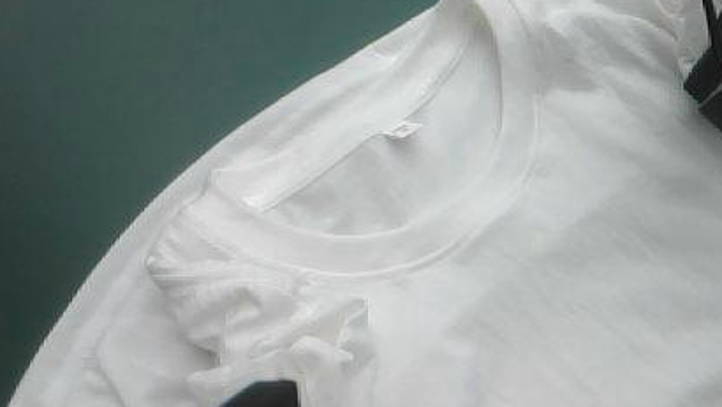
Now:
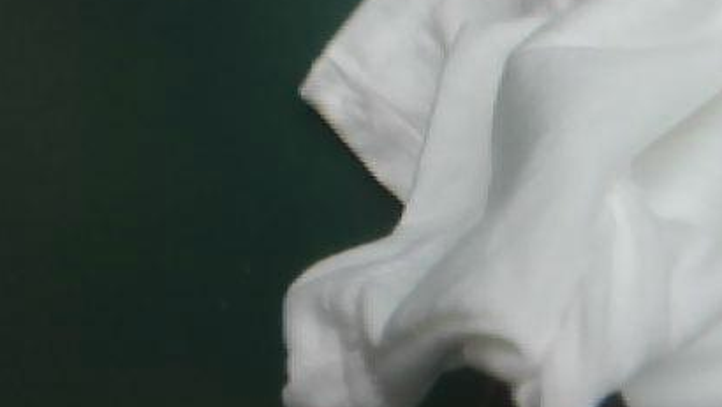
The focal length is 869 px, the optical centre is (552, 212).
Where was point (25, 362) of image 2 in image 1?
out of view
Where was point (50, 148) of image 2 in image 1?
out of view
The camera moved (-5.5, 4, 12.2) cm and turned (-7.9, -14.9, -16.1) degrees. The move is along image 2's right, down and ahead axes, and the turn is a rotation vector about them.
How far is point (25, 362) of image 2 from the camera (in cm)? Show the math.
In image 1: out of view, so can't triangulate
Estimated depth ≈ 28.1 cm
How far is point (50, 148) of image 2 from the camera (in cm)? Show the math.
In image 1: out of view, so can't triangulate
Estimated depth ≈ 29.4 cm
